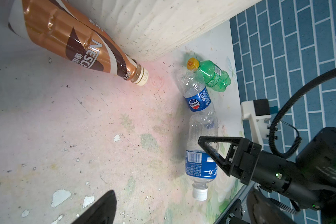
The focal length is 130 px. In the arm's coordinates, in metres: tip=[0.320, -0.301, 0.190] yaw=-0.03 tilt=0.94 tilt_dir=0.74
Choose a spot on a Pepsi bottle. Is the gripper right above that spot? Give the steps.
Pepsi bottle: pixel (198, 99)
Where the gripper would land: (103, 162)
Offset right in the image ≈ 0.184 m
Offset up in the image ≈ 0.122 m
Image right, in the arm's axes = (cos(yaw), sin(yaw)) = (cos(-0.03), sin(-0.03)) = (1.000, -0.030)
Image up, in the arm's axes = (-sin(yaw), cos(yaw)) = (0.030, 1.000)
Move = offset right × image right + offset up × image up = 0.184 × (1.000, -0.030) + 0.122 × (0.030, 1.000) = (0.188, 0.116) m
Target = tip + move = (0.320, -0.301) + (0.188, 0.116) = (0.508, -0.185) m
Distance to move = √(0.188² + 0.116²) = 0.221 m
Lined up (within 0.02 m)? 0.221 ≥ 0.02, so no
